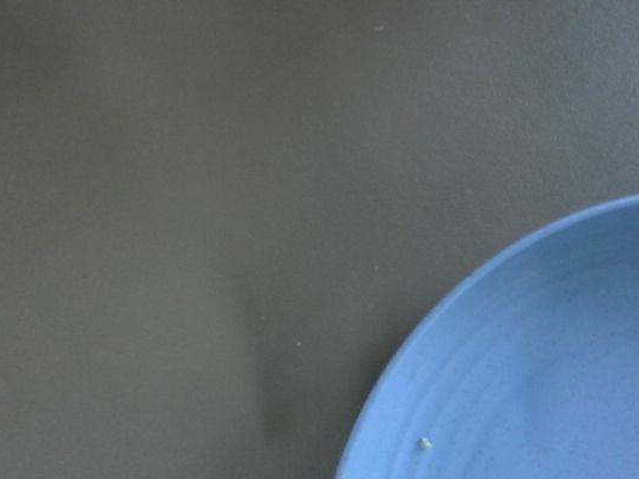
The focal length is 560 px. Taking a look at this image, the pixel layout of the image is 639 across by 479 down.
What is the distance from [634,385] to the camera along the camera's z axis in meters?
0.189

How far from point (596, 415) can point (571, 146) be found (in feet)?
0.305

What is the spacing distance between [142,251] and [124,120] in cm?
4.4

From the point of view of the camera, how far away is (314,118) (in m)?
0.189

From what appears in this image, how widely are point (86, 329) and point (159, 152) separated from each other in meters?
0.063

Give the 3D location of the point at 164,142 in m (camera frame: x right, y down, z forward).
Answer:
(-0.052, -0.032, 0.186)

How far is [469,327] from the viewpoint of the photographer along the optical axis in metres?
0.174

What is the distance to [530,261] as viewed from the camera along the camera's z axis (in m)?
0.170

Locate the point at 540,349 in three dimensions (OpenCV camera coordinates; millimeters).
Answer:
(74, 37, 185)

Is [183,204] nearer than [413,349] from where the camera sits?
No

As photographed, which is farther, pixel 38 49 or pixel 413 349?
pixel 38 49

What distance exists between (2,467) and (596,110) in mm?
234

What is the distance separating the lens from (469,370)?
18.0 centimetres

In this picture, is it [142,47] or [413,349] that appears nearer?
[413,349]

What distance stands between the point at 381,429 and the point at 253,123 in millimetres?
107

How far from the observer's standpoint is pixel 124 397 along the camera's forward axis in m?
0.182

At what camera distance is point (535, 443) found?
186 millimetres

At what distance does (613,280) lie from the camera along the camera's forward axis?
0.183 meters

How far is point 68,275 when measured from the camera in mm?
183

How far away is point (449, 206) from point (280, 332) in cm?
7.2

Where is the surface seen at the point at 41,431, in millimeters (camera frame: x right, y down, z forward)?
(-91, 63, 180)
